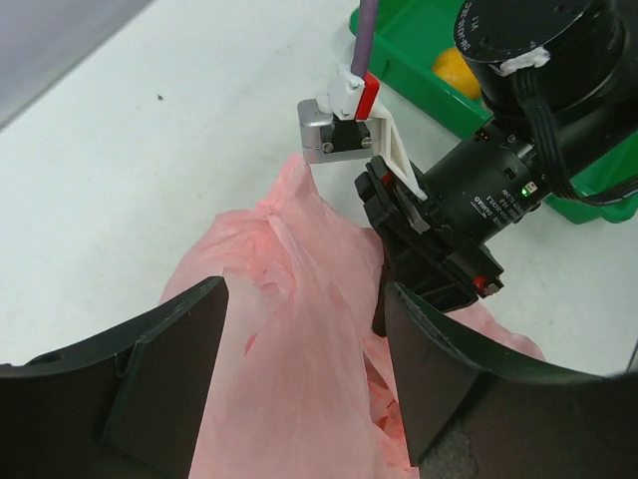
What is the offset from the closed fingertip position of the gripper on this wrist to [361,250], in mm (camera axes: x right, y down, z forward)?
(35, -12, 118)

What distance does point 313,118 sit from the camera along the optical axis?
189 millimetres

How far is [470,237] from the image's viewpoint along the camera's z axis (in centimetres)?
22.3

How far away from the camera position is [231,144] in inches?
17.47

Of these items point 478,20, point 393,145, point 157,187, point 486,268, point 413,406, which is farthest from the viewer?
point 157,187

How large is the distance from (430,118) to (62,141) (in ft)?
1.390

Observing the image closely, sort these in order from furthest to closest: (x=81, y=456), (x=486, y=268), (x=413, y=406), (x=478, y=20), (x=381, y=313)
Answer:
(x=381, y=313) > (x=486, y=268) > (x=478, y=20) > (x=413, y=406) > (x=81, y=456)

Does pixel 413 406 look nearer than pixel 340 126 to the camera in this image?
Yes

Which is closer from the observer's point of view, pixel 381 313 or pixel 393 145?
pixel 393 145

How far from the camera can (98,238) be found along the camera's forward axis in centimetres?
39.8

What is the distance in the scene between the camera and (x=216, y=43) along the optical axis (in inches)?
18.90

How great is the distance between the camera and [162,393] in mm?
93

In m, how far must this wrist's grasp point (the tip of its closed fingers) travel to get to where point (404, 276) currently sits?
0.122

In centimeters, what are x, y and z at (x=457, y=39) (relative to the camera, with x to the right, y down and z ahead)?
(6.2, -9.0, 17.1)

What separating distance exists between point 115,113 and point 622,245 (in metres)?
0.611

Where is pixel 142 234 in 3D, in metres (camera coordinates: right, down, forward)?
(-0.181, -0.010, 0.404)

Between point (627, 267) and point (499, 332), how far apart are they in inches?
7.90

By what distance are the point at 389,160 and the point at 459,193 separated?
0.153 ft

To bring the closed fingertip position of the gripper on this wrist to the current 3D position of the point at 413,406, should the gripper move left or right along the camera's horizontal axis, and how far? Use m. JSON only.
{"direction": "right", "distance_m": 0.031}

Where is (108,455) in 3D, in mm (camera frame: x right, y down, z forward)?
(-38, 39, 71)

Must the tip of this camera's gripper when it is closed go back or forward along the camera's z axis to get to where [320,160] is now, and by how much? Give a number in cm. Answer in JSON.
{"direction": "forward", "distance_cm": 5.1}

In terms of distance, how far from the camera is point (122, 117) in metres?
0.438

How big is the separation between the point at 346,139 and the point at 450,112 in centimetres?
30.5

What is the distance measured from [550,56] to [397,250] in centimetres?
12.6

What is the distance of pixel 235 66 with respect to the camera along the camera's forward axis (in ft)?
1.553

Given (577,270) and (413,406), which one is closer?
(413,406)

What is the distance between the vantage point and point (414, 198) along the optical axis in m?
0.209
